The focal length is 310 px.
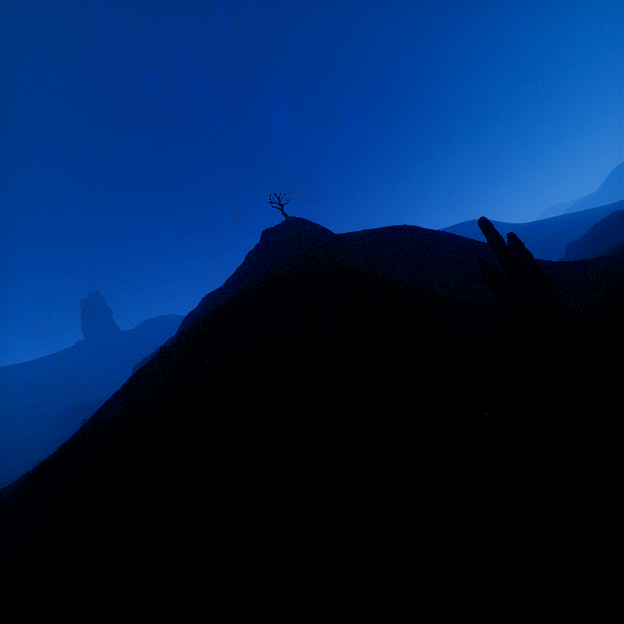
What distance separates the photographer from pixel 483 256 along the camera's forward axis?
24734 millimetres

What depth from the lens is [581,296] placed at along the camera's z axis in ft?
44.5

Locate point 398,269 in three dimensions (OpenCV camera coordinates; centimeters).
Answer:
(700, -344, 2531)

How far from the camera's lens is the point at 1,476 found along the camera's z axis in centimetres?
6906

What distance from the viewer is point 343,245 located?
25266 mm

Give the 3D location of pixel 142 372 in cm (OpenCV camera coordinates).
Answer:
(-934, 337, 1723)

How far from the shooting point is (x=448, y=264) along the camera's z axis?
25797mm

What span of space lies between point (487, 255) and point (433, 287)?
9647 mm

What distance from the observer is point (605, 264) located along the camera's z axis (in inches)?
740

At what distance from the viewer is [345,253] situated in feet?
74.8

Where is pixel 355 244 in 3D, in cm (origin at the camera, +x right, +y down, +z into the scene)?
(360, -563, 2592)

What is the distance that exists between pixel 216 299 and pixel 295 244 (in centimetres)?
1183

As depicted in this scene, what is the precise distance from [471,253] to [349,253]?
11.0 m

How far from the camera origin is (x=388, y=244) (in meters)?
28.5

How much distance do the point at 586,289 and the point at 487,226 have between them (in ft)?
32.4

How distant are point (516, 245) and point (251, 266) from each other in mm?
30229

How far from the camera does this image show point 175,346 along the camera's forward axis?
14891 millimetres
